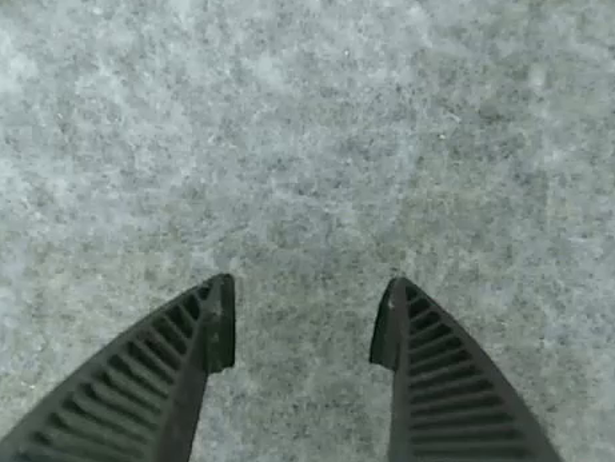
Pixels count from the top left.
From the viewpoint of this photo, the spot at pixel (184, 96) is 137 mm away.
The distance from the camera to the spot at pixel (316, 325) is 137 mm.
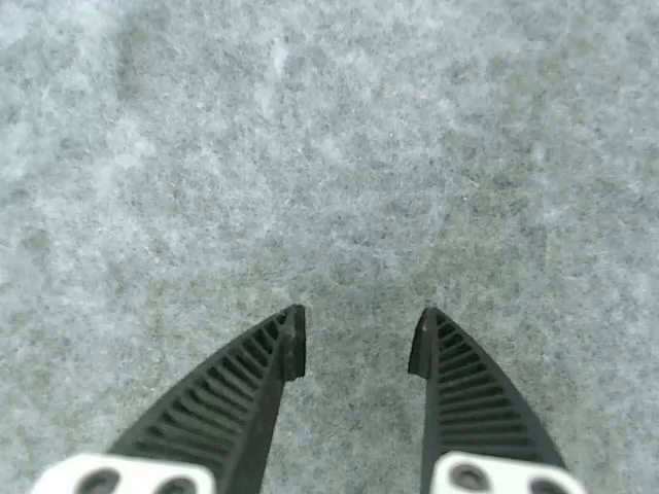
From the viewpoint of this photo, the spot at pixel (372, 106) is 143 mm away.
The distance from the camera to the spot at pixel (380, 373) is 135 mm.
